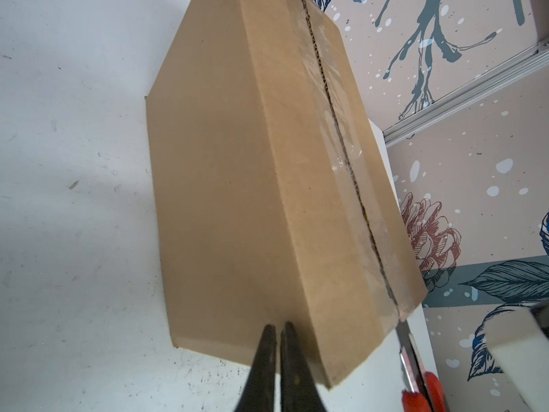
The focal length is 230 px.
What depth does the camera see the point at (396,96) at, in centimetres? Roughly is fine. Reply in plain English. The range from the camera to the point at (396,96) is 67 centimetres.
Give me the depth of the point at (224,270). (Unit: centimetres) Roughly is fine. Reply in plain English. The point at (224,270) appears at a camera distance of 13 centimetres.
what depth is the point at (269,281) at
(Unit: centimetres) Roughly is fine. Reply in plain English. Along the camera's viewing axis, the point at (269,281) is 10 centimetres out.
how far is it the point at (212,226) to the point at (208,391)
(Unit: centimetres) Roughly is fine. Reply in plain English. The point at (208,391) lies at a distance from the point at (212,226) of about 16 centimetres.
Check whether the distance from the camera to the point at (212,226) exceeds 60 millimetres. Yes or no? yes
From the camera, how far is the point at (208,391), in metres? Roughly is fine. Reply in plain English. From the lens, the point at (208,391) is about 0.21 metres away.
